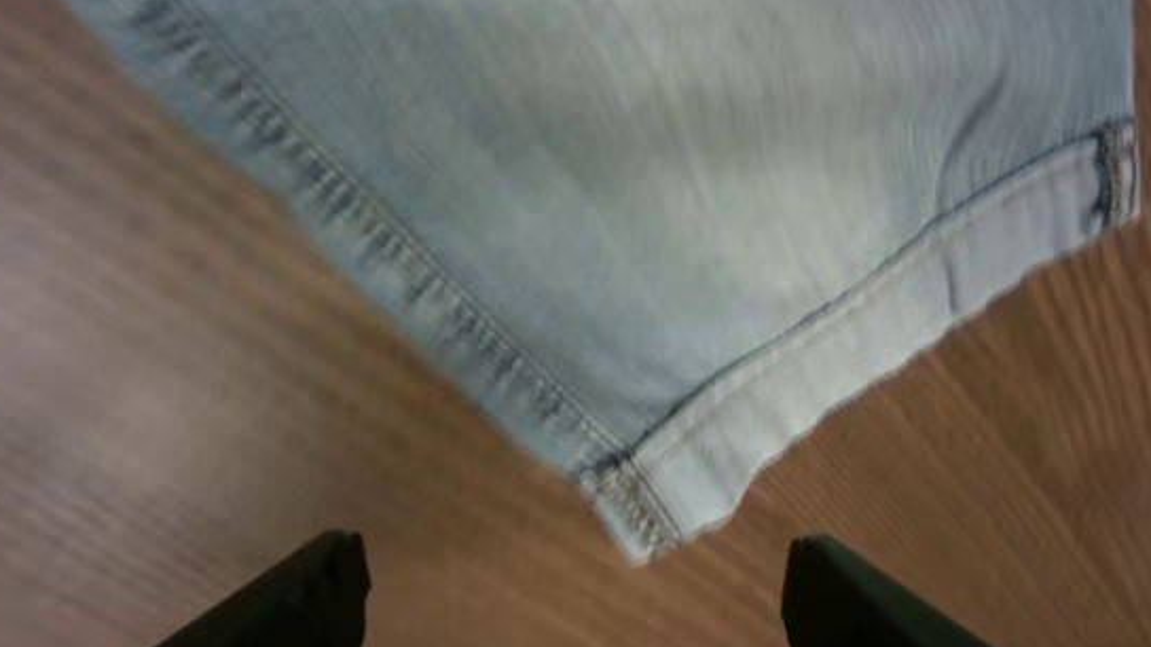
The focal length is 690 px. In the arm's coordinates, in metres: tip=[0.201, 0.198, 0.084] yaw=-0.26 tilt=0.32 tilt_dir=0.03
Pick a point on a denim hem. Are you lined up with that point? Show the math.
Denim hem: at (667, 493)
Going straight down, the gripper lands at: (463, 336)
Gap right in the picture ≈ 0.061 m
Gap up in the picture ≈ -0.059 m
Picture right, in the arm's axes = (cos(yaw), sin(yaw)) = (cos(-0.26), sin(-0.26)) = (0.966, -0.257)
Picture up, in the arm's axes = (-sin(yaw), cos(yaw)) = (0.257, 0.966)
Move = gap right * picture right + gap up * picture up = 0.061 * (0.966, -0.257) + (-0.059) * (0.257, 0.966) = (0.044, -0.073) m
Goal = tip + move = (0.201, 0.198) + (0.044, -0.073) = (0.245, 0.125) m
Length of the move = sqrt(0.044^2 + (-0.073)^2) = 0.085 m
Lined up (within 0.02 m)? 0.085 >= 0.02, so no
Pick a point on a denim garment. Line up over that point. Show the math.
Denim garment: at (676, 165)
Going straight down, the gripper lands at: (463, 336)
Gap right in the picture ≈ 0.059 m
Gap up in the picture ≈ 0.043 m
Picture right, in the arm's axes = (cos(yaw), sin(yaw)) = (cos(-0.26), sin(-0.26)) = (0.966, -0.257)
Picture up, in the arm's axes = (-sin(yaw), cos(yaw)) = (0.257, 0.966)
Move = gap right * picture right + gap up * picture up = 0.059 * (0.966, -0.257) + 0.043 * (0.257, 0.966) = (0.068, 0.026) m
Goal = tip + move = (0.201, 0.198) + (0.068, 0.026) = (0.269, 0.224) m
Length of the move = sqrt(0.068^2 + 0.026^2) = 0.073 m
Already lined up (within 0.02 m)? 0.073 >= 0.02, so no
